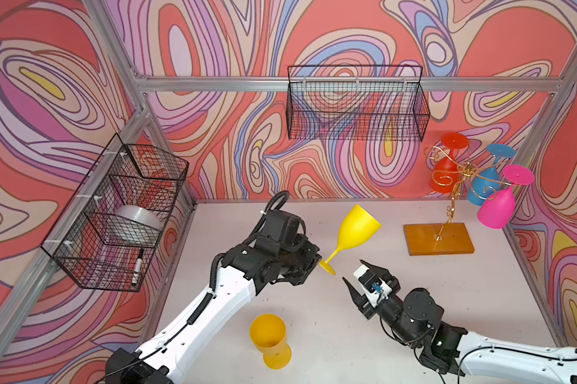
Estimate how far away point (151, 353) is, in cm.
41.9
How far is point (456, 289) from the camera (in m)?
1.00
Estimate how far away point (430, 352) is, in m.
0.59
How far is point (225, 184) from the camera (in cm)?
122.1
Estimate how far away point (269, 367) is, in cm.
84.0
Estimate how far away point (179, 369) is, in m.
0.42
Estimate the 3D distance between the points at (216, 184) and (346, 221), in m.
0.66
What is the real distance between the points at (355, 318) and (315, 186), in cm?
53.7
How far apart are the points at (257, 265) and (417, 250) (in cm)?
69.0
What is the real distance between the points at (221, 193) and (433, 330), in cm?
95.8
